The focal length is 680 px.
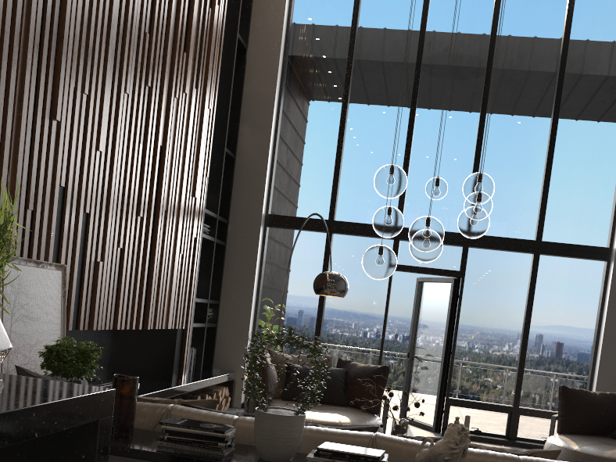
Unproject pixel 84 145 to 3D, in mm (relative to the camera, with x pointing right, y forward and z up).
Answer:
(-1539, 4924, 574)

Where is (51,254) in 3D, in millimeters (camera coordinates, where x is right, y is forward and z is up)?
(-1668, 4524, -157)

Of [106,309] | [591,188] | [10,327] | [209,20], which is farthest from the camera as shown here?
[591,188]

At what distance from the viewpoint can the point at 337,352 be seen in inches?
343

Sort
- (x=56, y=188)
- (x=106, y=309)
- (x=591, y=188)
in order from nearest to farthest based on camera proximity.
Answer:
(x=56, y=188) < (x=106, y=309) < (x=591, y=188)

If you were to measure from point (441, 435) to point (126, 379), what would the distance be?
240 inches

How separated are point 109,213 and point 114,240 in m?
0.25

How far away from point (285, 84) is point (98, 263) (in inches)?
189

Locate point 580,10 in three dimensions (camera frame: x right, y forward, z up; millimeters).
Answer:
(3280, 8779, 2604)

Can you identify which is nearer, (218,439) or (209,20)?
(218,439)

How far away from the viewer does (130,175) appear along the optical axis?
5663 mm

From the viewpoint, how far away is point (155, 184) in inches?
241

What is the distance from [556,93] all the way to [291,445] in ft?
23.2

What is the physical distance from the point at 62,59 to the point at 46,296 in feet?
4.86

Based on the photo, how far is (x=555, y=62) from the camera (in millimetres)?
8746

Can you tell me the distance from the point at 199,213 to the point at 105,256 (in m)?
2.13

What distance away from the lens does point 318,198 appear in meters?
9.02

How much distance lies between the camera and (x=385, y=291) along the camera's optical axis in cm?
871

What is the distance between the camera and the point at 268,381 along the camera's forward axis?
20.6 feet

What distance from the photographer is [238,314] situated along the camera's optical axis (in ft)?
28.6

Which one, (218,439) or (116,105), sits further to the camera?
(116,105)

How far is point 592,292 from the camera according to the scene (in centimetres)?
829

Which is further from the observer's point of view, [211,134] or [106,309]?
[211,134]
